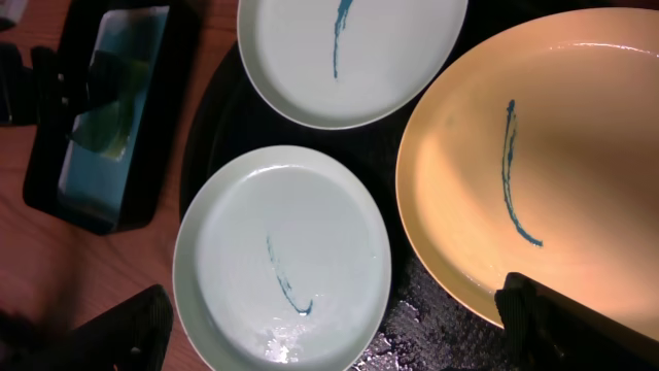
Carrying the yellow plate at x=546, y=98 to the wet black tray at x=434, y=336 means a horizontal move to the left in the frame.
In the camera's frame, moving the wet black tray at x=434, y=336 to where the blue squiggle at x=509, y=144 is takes 42 millimetres right, 129 millimetres up and 17 millimetres back.
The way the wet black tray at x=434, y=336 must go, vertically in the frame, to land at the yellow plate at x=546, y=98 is up.
